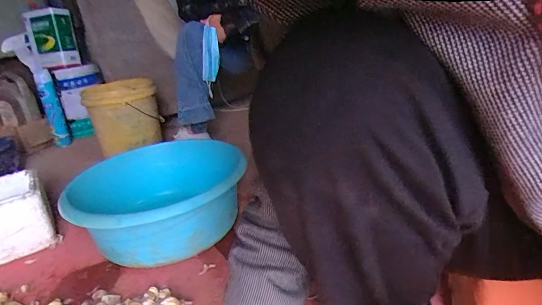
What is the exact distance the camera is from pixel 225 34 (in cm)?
115.2

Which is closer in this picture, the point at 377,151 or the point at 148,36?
the point at 377,151

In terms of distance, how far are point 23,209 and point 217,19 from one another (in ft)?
2.50

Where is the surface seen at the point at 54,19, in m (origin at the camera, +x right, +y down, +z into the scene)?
(-0.993, -0.611, 1.631)

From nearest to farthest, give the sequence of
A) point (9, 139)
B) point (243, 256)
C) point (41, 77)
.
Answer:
point (243, 256)
point (9, 139)
point (41, 77)

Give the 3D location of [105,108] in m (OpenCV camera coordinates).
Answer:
(-0.577, -0.154, 1.240)

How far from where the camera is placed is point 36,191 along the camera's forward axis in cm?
80.8

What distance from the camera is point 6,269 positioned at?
30.50 inches

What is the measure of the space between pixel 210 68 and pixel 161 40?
0.64 meters

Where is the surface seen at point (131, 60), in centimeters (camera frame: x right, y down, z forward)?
(-61.2, -40.5, 156.5)

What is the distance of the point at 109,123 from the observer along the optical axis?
123.4cm

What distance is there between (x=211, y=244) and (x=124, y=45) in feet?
3.76

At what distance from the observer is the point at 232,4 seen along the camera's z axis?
1.16m

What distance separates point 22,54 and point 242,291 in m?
1.90

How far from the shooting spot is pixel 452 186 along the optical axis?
181mm

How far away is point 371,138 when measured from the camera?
0.17 m

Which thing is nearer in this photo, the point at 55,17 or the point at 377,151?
the point at 377,151

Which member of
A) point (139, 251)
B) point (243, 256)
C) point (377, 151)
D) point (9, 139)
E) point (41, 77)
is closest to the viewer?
point (377, 151)

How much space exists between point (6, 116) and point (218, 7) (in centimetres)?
113.9

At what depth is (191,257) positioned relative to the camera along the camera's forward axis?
72.3 cm

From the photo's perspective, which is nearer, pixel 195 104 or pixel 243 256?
pixel 243 256

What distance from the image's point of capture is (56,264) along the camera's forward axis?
2.517 feet

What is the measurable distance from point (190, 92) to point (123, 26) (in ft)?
1.98
